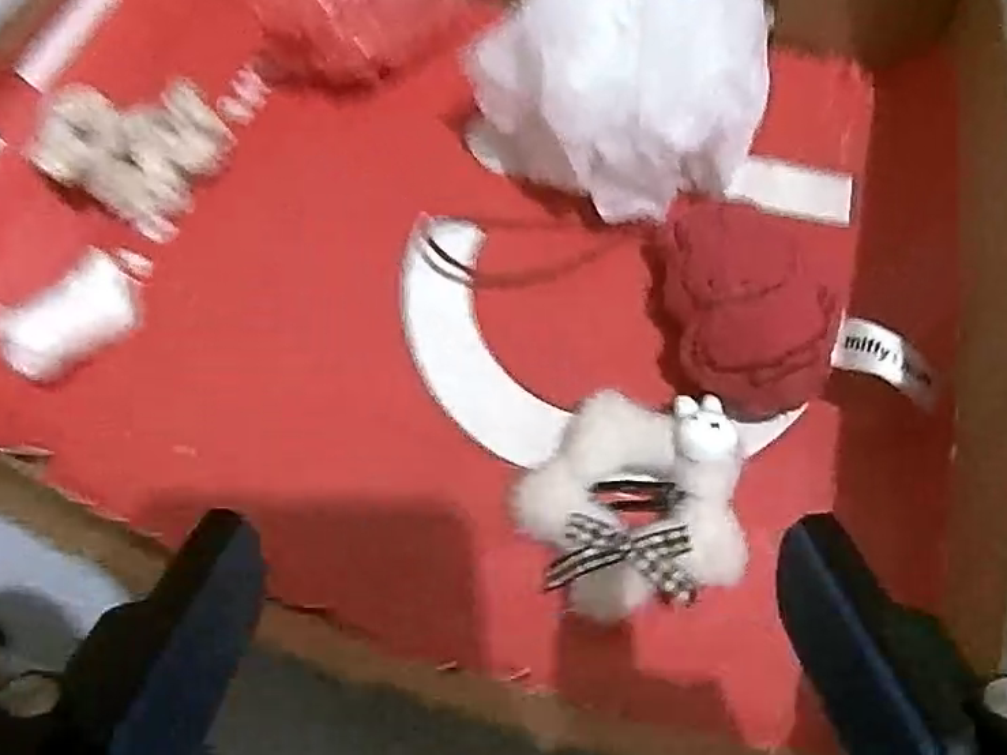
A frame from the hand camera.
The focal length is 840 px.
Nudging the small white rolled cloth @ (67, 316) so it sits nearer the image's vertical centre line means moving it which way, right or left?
Right
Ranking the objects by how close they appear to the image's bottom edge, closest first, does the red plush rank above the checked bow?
No
